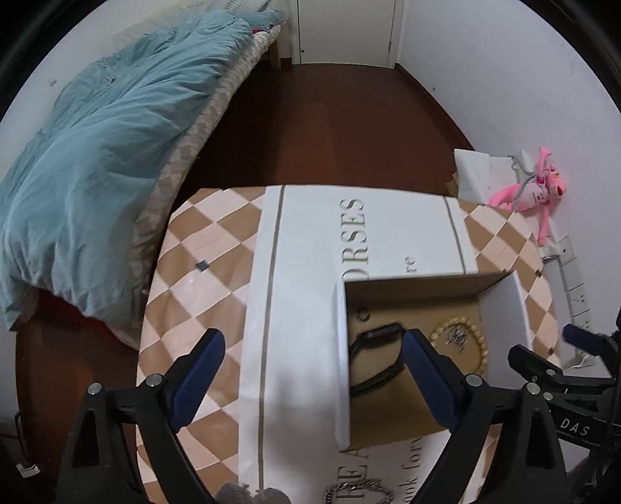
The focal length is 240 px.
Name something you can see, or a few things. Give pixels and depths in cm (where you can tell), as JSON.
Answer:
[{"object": "open cardboard box", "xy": [342, 349], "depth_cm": 14.9}, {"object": "silver chain", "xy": [361, 491]}, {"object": "wooden bead bracelet", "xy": [462, 341]}, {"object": "black band", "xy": [375, 357]}, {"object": "teal duvet", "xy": [96, 155]}]

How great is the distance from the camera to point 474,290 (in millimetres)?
209

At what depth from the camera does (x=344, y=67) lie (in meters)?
1.527

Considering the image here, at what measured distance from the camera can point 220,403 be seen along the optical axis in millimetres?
190

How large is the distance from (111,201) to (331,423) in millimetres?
348

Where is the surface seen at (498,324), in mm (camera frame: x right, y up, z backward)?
(195, -63, -187)

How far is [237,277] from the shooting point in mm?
248

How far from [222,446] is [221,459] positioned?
0.053 ft

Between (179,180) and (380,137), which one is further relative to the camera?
(380,137)

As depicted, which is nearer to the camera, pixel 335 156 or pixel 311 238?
pixel 311 238

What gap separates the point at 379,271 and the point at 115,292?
31.5cm

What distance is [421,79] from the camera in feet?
4.041

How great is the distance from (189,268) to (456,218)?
34.9 centimetres

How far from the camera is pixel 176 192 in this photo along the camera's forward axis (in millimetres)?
375

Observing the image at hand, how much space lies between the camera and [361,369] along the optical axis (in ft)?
0.673

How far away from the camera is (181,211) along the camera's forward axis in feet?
0.953

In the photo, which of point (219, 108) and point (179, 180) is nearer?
point (179, 180)

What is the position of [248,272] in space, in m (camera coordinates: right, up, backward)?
(-0.068, -0.009, -0.250)
